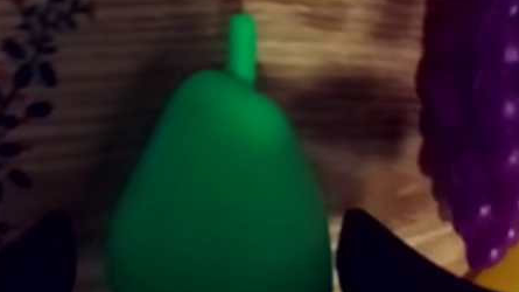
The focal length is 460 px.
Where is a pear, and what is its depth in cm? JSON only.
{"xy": [221, 276], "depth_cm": 10.0}
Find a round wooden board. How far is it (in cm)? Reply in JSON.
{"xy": [111, 1], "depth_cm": 11.4}
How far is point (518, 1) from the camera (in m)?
0.103
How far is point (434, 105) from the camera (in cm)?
13.5
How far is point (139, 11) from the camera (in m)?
0.117
